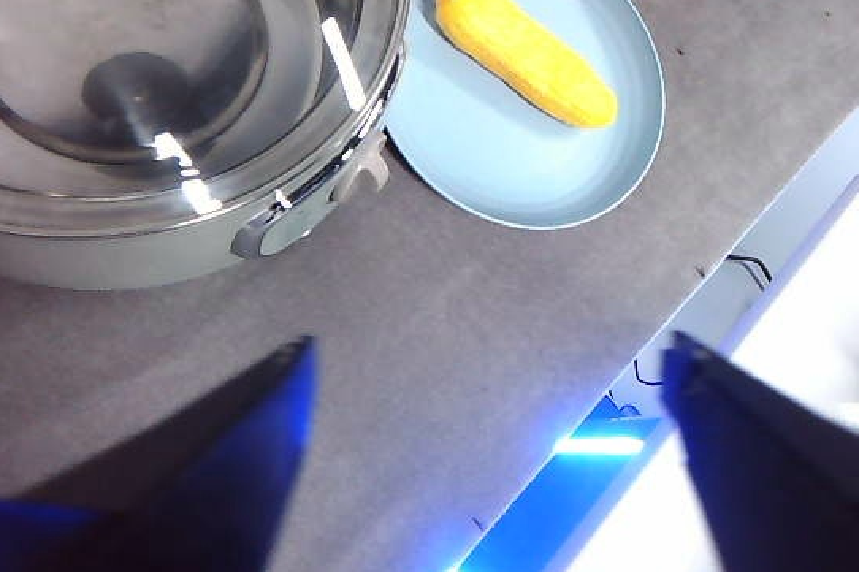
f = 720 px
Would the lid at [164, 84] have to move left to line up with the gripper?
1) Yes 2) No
2
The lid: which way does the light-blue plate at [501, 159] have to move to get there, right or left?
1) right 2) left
2
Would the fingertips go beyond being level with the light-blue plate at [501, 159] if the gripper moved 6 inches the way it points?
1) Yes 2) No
2
